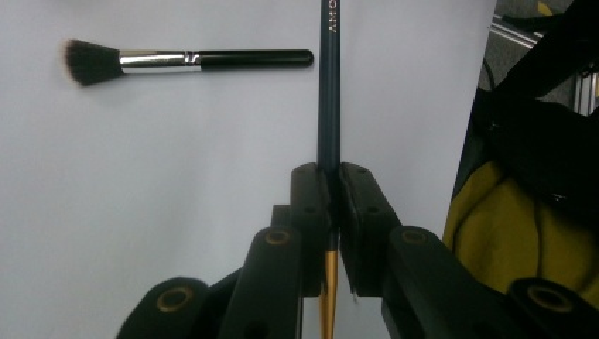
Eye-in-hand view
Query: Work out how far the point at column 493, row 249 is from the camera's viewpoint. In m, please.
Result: I'd estimate 0.259 m.
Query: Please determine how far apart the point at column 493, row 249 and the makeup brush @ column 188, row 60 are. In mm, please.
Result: Approximately 280 mm.
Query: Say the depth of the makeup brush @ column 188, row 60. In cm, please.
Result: I'd estimate 19.0 cm.
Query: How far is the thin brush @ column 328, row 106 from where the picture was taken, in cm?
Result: I'd estimate 9.5 cm.
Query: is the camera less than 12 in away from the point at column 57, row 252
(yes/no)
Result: Yes.
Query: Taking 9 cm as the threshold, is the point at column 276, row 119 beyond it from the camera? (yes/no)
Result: Yes.
